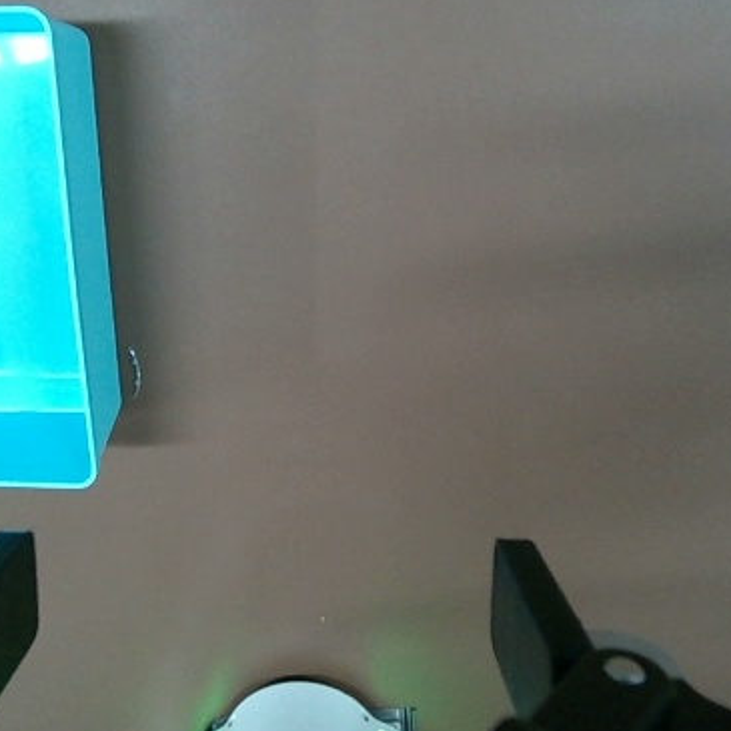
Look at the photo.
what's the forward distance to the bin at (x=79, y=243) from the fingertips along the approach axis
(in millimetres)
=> 381
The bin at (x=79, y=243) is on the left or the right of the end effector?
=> left
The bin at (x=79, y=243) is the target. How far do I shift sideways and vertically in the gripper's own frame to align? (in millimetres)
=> 154 to the left / 61 up
